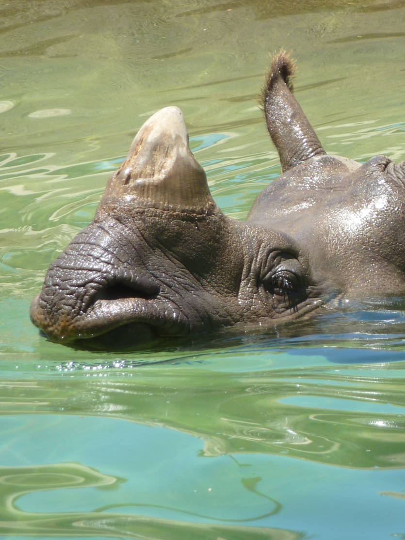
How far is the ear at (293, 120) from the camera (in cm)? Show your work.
Opposite edges: (274, 56), (310, 157)
True span ≈ 16.3 cm
Span in the image = √((310 − 274)² + (157 − 56)²) = 107 px
Focal length ≈ 6670 px
Distance = focal length × true span / span in the image = 6670 × 16.3 / 107 = 1016.1 cm
